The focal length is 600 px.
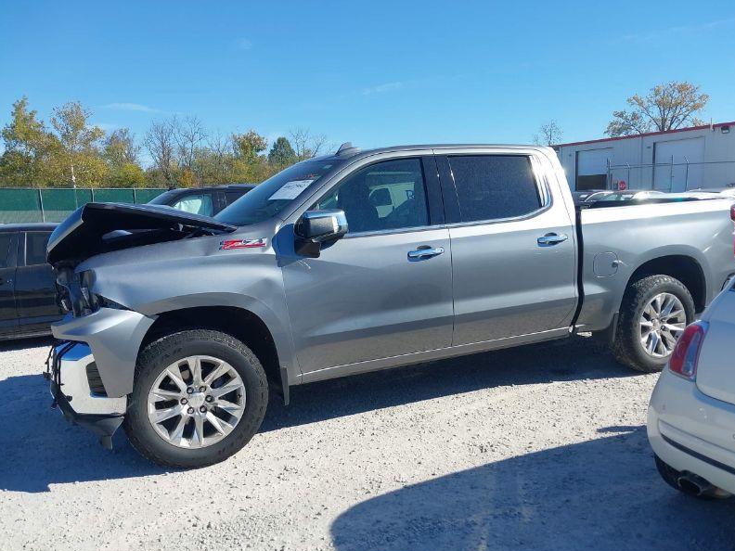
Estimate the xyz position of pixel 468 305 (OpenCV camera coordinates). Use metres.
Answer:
(0.75, 0.22, 4.47)

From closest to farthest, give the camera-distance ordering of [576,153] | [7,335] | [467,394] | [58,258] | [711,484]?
[711,484], [58,258], [467,394], [7,335], [576,153]

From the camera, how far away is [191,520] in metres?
3.23

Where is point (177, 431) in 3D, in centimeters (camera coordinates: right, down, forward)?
(-117, 96, 374)

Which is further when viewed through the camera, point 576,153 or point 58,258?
point 576,153

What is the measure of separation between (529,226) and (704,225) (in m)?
1.78

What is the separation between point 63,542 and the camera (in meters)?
3.08

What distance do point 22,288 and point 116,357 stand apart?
4.28 metres

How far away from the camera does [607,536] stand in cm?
288

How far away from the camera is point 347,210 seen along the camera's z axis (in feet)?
14.0

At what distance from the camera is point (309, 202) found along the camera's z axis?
163 inches

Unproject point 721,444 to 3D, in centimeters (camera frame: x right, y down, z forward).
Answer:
(147, 70, 249)

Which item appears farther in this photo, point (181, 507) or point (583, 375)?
point (583, 375)

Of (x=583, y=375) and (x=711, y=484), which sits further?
(x=583, y=375)

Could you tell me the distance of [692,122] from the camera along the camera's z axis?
64369 millimetres

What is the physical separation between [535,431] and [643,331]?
1.68m

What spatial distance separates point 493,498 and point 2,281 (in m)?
6.21

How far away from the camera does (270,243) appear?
13.0 feet

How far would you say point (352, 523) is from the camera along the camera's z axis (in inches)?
122

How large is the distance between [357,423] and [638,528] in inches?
81.1

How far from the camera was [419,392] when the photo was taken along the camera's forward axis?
5.00 meters

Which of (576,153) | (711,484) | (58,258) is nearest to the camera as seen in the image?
(711,484)

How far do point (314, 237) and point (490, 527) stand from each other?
197cm
